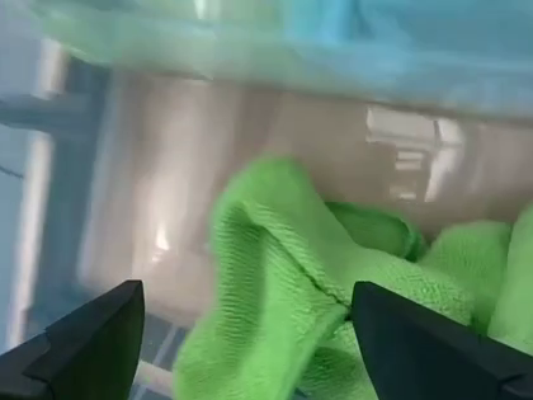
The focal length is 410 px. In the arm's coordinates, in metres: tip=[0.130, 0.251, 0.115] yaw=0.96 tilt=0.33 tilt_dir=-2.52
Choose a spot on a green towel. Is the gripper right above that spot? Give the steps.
Green towel: at (298, 246)
Where the gripper would land: (282, 254)
Gap right in the picture ≈ 0.007 m
Gap up in the picture ≈ 0.005 m
Picture right, in the arm's axes = (cos(yaw), sin(yaw)) = (cos(0.96), sin(0.96)) = (0.574, 0.819)
Picture up, in the arm's axes = (-sin(yaw), cos(yaw)) = (-0.819, 0.574)
Move = gap right × picture right + gap up × picture up = 0.007 × (0.574, 0.819) + 0.005 × (-0.819, 0.574) = (0.000, 0.009) m
New position = tip + move = (0.130, 0.251) + (0.000, 0.009) = (0.130, 0.260) m
Length of the move = √(0.000² + 0.009²) = 0.009 m
Lined up (within 0.02 m)? 0.009 < 0.02, so yes
